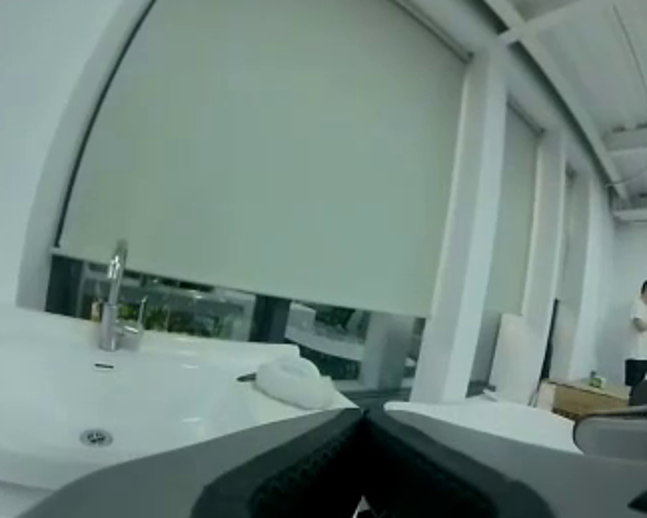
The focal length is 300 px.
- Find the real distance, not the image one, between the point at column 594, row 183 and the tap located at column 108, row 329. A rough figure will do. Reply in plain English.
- The distance from the point at column 594, row 183 to the tap located at column 108, row 329 is 3.9 metres.
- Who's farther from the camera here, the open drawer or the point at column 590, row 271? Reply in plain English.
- I can't spot any open drawer.
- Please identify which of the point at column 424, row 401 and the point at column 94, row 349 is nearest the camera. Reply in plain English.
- Of the point at column 94, row 349 and the point at column 424, row 401, the one nearer the lens is the point at column 94, row 349.
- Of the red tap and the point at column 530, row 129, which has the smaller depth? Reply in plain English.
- This image doesn't seem to have a red tap in it.
